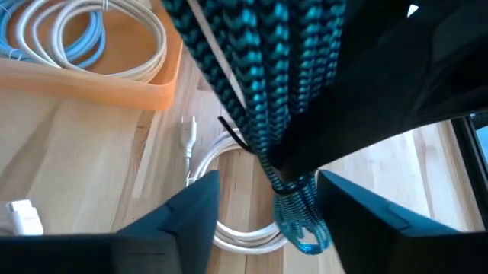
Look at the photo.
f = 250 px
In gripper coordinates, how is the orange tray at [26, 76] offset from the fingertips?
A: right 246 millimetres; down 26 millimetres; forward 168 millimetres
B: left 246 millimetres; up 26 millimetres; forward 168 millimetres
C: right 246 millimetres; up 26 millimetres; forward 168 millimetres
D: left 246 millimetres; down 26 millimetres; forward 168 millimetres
B
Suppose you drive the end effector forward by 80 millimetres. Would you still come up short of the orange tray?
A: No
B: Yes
B
